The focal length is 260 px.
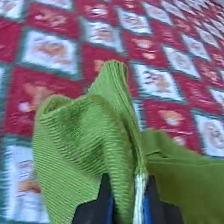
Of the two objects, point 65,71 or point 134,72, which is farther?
point 134,72

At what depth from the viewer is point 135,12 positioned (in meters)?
0.58

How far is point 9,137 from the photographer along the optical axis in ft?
0.80

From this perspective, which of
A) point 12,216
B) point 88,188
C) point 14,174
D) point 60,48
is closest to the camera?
point 88,188

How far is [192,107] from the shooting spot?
1.407 ft

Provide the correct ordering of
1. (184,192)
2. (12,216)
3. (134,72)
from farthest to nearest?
(134,72)
(184,192)
(12,216)

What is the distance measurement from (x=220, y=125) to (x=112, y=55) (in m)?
0.23

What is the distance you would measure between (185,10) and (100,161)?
823mm

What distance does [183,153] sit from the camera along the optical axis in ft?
1.09

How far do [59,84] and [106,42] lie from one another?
160 millimetres

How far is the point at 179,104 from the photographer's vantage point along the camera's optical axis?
1.358ft

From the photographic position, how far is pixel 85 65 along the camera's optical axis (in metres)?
0.37

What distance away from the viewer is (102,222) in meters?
0.09

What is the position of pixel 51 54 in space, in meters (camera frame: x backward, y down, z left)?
(-0.345, -0.079, 0.084)

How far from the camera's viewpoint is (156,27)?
1.914 ft

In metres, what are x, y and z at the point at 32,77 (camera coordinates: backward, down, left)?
(-0.301, -0.041, 0.095)

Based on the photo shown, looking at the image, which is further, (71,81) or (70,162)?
(71,81)

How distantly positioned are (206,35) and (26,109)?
0.64 m

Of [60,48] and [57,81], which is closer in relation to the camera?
[57,81]

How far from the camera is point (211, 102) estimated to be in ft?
1.55

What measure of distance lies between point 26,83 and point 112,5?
348mm

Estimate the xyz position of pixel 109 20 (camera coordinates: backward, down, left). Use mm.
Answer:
(-503, -184, 7)

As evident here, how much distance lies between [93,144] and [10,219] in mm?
126
